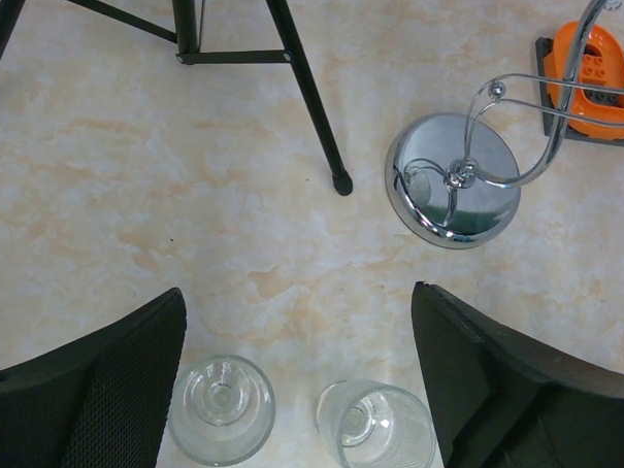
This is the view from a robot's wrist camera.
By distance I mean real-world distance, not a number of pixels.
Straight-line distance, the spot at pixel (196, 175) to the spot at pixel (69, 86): 151 mm.
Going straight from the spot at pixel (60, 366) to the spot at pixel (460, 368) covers 85 mm.
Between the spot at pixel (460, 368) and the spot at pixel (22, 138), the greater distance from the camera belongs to the spot at pixel (22, 138).
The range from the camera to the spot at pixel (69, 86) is 424 mm.
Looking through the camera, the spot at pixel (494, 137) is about 482 mm away.
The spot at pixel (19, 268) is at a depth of 375 mm.
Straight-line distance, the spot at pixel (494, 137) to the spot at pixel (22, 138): 471 mm.
